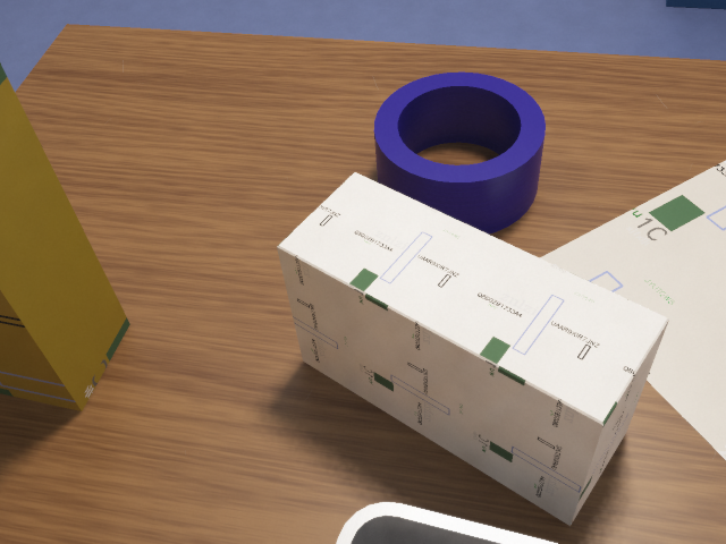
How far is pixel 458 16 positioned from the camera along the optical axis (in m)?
2.157

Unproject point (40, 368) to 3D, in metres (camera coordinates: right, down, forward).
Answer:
(-0.164, 0.049, 0.403)

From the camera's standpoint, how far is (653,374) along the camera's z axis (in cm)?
42.2

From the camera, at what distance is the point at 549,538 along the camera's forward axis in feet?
1.214

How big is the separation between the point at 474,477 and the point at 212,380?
152 millimetres

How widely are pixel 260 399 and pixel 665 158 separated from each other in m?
0.311

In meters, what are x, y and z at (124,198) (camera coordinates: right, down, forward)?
(-0.163, -0.050, 0.539)

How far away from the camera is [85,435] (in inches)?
16.64

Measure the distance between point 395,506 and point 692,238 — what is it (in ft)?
0.859

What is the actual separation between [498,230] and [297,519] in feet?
0.714

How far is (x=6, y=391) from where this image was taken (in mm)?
438

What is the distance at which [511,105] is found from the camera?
0.502 metres

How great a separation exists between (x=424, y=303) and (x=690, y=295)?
19.6 centimetres

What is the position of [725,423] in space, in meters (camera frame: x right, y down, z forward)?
(0.183, 0.077, 0.401)

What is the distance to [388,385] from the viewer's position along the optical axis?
1.294 ft

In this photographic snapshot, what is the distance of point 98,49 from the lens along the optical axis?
25.92 inches

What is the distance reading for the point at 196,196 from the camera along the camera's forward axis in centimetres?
53.6
